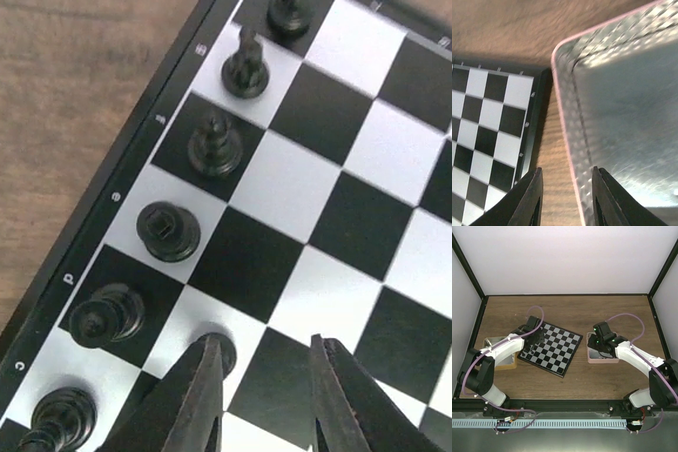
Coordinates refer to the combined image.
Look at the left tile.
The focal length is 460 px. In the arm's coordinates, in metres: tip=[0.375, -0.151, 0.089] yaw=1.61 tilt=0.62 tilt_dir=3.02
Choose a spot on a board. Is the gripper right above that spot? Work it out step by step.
Board: at (447, 254)
Going straight down, the gripper lands at: (246, 331)
Gap right in the image ≈ 0.076 m
Gap up in the image ≈ 0.025 m
Image right, in the arm's axes = (cos(yaw), sin(yaw)) = (cos(1.61), sin(1.61)) = (-0.039, 0.999)
Image up, in the arm's axes = (-sin(yaw), cos(yaw)) = (-0.999, -0.039)
Move = gap right × image right + gap up × image up = 0.076 × (-0.039, 0.999) + 0.025 × (-0.999, -0.039) = (-0.028, 0.075) m
New position = tip + move = (0.375, -0.151) + (-0.028, 0.075) = (0.347, -0.076) m
Length of the move = √((-0.028)² + 0.075²) = 0.080 m
Lined up (within 0.02 m)? 0.080 ≥ 0.02, so no
